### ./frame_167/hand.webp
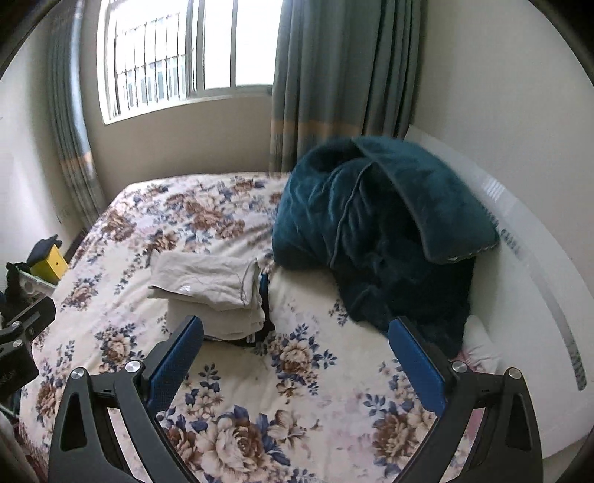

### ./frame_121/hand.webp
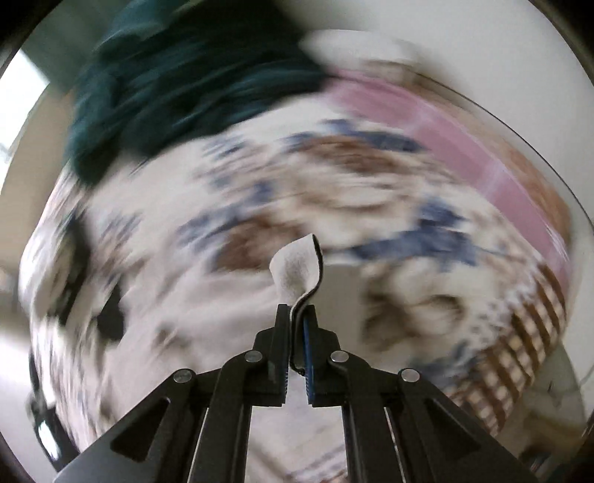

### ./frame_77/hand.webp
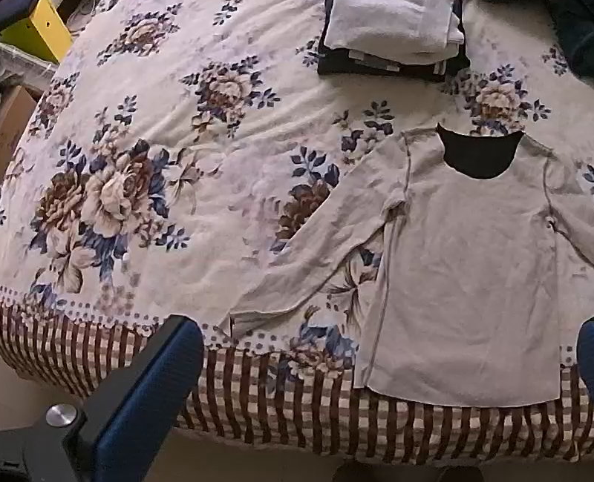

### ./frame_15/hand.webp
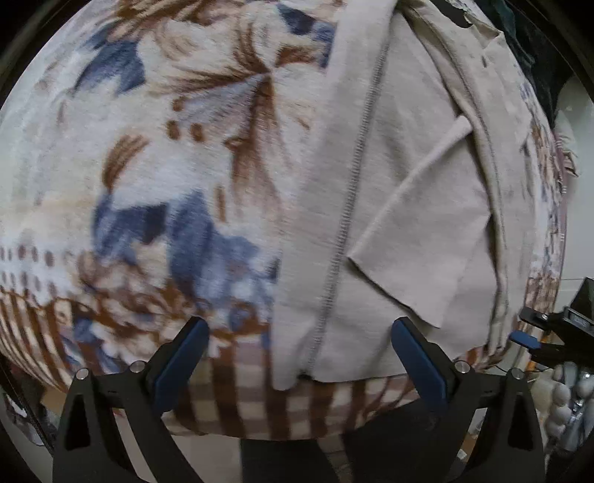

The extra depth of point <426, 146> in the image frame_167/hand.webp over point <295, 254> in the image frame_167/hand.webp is 219mm.
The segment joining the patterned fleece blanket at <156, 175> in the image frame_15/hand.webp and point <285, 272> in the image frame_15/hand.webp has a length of 85mm.
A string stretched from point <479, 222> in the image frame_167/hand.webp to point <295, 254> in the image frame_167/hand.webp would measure 416mm.
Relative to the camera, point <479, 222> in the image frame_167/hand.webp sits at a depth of 360mm.
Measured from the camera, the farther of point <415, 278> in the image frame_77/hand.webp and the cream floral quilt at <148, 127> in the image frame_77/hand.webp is the cream floral quilt at <148, 127> in the image frame_77/hand.webp.
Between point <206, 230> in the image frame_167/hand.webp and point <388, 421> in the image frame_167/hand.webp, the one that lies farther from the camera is point <206, 230> in the image frame_167/hand.webp.
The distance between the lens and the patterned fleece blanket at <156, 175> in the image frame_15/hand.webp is 95mm.
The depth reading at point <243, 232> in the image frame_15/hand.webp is 109mm.
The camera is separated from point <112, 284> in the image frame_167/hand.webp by 444mm.
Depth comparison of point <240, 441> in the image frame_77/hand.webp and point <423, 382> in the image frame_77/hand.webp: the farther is point <240, 441> in the image frame_77/hand.webp.
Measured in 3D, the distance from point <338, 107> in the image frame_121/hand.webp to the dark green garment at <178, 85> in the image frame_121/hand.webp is 329mm.
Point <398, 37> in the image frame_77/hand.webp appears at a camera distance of 534mm.
